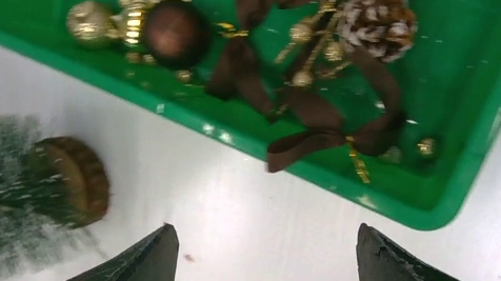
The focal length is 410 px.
Order the small dark red bauble located at (176,31) and the pine cone located at (377,23) by distance to the camera: which is closest?
Answer: the pine cone
narrower than 29 mm, the small dark red bauble located at (176,31)? (Y/N)
Answer: N
